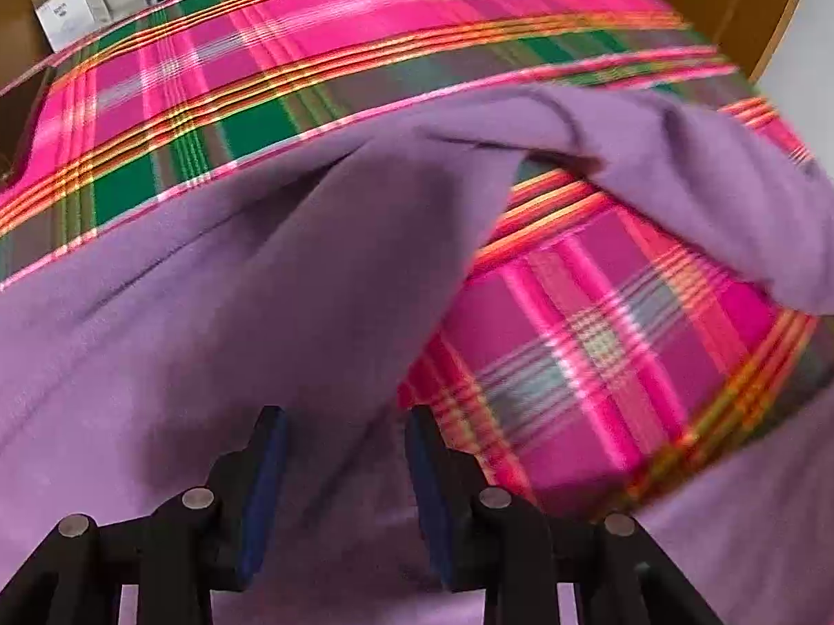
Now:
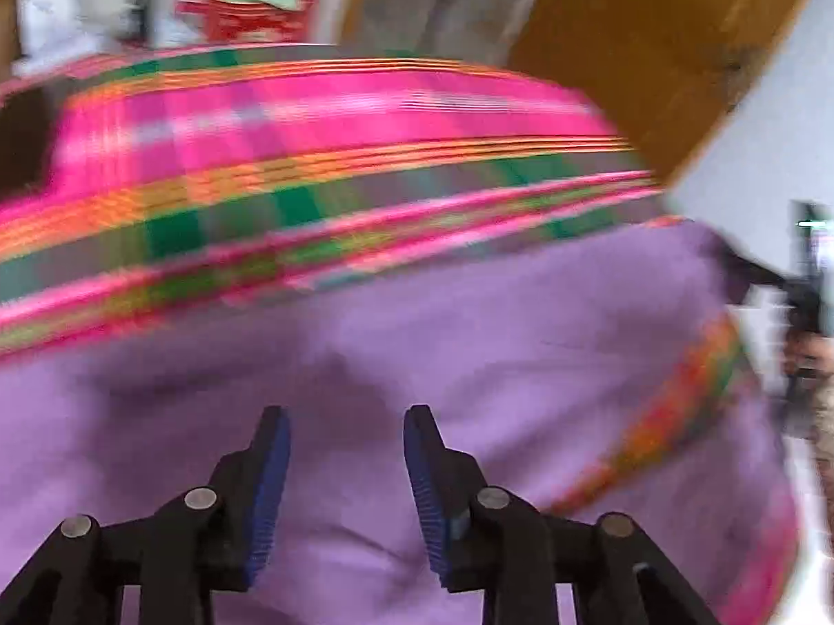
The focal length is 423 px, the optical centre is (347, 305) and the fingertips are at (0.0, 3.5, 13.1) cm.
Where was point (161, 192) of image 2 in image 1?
[120, 147]
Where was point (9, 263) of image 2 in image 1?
out of view
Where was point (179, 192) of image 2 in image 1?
[139, 142]
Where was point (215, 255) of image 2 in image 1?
[166, 200]
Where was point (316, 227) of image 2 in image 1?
[289, 143]
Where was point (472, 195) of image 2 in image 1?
[490, 78]
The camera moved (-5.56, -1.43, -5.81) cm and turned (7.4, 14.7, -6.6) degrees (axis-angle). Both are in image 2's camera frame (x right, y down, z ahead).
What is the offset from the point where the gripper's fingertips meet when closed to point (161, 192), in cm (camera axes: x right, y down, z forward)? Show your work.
In image 1: (120, 147)
Lens distortion: too large to triangulate
Depth by eye: about 24.0 cm
Right of the camera: about -11.7 cm
Down from the camera: about -7.1 cm
Offset = (right, down, depth) - fingertips = (-11.7, -7.1, 24.0) - (0.0, 3.5, 13.1) = (-11.7, -10.6, 10.9) cm
If I closed now, would that point be between the fingertips? no
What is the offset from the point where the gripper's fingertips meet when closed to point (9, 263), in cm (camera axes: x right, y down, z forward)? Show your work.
In image 1: out of view, so can't triangulate
Depth by eye: about 18.9 cm
Right of the camera: about -19.9 cm
Down from the camera: about -2.4 cm
Offset = (right, down, depth) - fingertips = (-19.9, -2.4, 18.9) - (0.0, 3.5, 13.1) = (-19.9, -5.9, 5.8) cm
If I closed now, would that point be between the fingertips? no
